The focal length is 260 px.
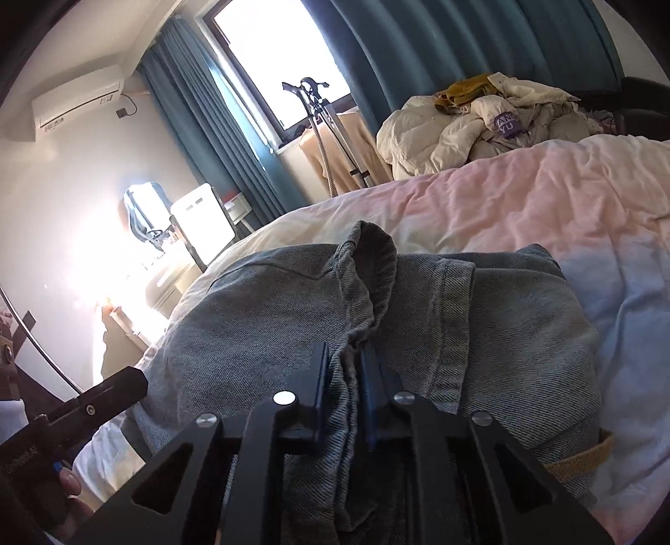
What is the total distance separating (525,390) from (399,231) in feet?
0.913

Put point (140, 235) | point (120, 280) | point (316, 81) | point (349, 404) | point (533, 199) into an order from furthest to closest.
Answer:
point (140, 235)
point (120, 280)
point (316, 81)
point (533, 199)
point (349, 404)

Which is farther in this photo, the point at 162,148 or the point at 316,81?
the point at 162,148

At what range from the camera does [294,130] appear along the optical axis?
4.950 ft

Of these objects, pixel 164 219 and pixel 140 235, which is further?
pixel 164 219

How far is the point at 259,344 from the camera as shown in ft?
0.473

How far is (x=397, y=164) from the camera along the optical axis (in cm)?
88.1

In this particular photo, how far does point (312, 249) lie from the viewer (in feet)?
0.655

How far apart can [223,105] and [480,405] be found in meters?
1.859

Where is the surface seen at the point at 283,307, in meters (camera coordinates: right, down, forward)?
(-0.038, 0.017, 0.167)

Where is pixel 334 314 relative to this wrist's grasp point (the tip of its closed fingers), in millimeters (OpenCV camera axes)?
(-5, -17, 22)

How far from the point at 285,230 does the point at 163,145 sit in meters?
1.846

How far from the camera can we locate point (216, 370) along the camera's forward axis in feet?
0.422

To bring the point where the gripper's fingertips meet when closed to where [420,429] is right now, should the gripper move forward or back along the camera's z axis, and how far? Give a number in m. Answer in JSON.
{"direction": "back", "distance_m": 0.066}

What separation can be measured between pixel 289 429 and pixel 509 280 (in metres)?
0.149

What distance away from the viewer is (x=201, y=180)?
1.706 m

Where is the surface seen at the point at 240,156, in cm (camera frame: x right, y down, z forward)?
(-67.7, -85.0, 149.5)

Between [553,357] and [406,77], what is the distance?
4.591 ft

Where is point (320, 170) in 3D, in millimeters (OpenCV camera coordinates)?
(-121, -659, 1416)

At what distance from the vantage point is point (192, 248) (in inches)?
42.21

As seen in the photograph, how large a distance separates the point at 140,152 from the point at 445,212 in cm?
205.2

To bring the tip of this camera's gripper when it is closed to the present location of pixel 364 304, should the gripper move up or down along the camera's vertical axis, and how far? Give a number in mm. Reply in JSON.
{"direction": "up", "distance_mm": 24}

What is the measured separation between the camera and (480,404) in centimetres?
9.7

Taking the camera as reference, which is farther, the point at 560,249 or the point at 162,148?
the point at 162,148

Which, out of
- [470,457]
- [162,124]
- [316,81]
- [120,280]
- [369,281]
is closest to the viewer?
[470,457]

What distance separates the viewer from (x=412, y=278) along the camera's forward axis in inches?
6.03

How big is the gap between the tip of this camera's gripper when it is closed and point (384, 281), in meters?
0.051
